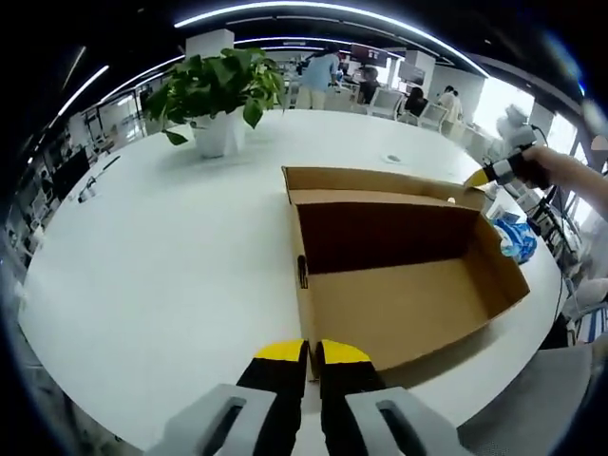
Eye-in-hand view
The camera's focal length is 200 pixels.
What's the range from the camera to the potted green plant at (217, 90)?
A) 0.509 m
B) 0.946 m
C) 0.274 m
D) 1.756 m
C
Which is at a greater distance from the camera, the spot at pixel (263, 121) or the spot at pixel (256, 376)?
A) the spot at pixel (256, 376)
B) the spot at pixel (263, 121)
B
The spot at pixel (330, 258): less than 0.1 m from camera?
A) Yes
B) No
B
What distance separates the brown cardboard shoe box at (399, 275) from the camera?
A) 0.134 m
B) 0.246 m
B
